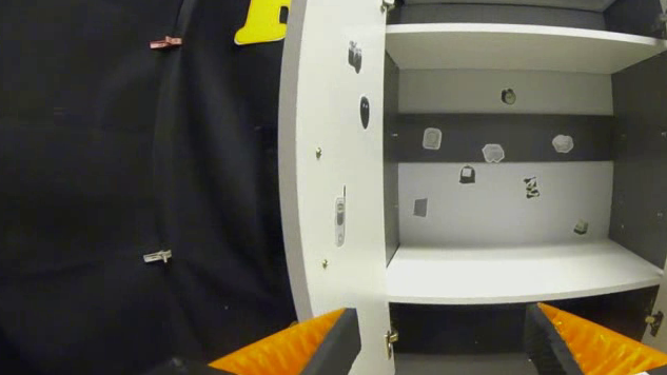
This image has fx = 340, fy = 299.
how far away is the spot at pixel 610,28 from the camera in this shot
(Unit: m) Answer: 0.481
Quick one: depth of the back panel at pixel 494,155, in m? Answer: 0.683
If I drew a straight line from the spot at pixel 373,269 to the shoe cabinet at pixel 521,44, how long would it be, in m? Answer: 0.473
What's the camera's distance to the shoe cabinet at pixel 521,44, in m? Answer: 0.450
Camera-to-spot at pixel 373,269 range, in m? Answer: 0.449
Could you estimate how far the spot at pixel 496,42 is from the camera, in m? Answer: 0.457
